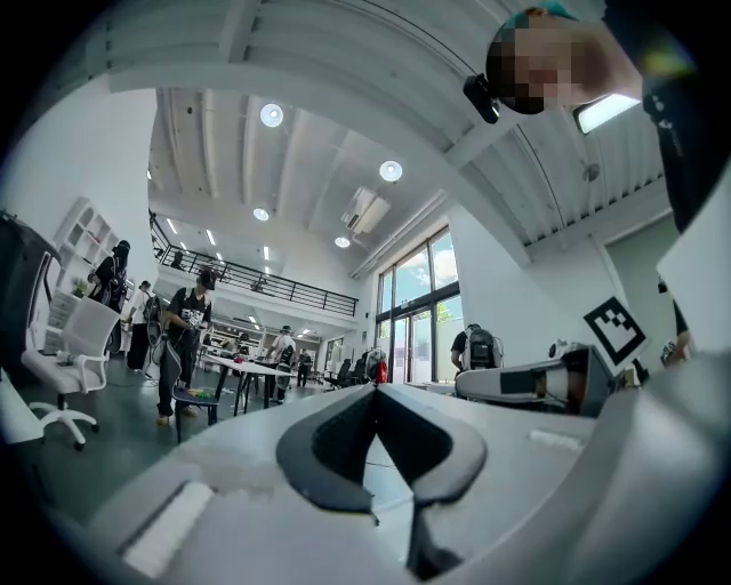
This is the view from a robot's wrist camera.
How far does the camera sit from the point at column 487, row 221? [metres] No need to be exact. Around 1.5 metres.
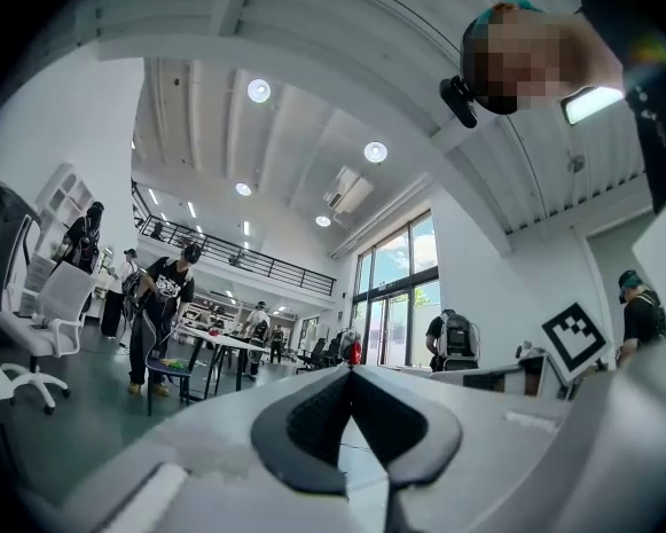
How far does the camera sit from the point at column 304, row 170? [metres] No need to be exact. Around 5.1 metres.
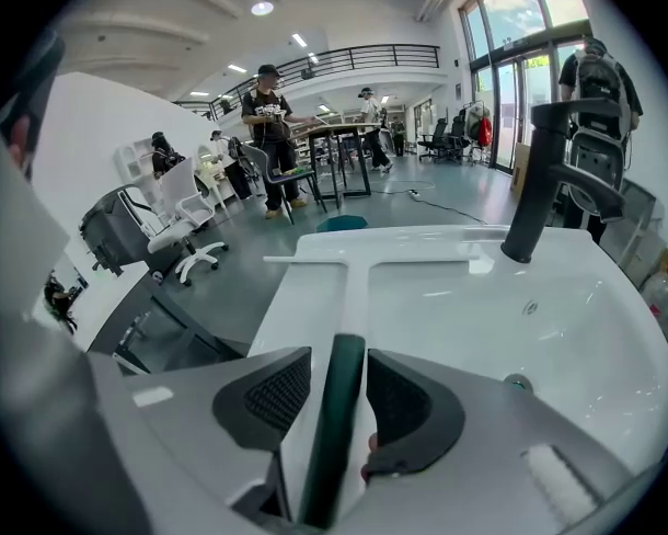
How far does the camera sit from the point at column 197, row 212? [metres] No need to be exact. Around 1.0 metres.
